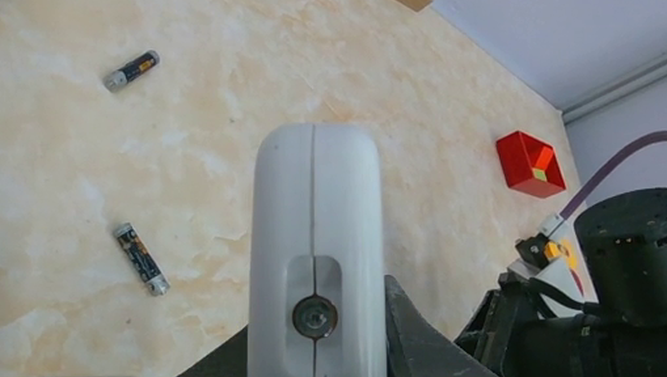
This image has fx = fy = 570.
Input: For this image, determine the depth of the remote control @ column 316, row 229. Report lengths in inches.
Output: 3.0 inches
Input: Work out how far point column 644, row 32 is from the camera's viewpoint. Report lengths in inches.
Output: 33.0 inches
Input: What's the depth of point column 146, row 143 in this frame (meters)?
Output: 0.344 meters
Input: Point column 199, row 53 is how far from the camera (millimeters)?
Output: 408 millimeters
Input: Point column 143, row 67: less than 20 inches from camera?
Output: Yes
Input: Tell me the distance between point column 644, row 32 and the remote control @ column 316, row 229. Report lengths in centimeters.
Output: 92.4 centimeters
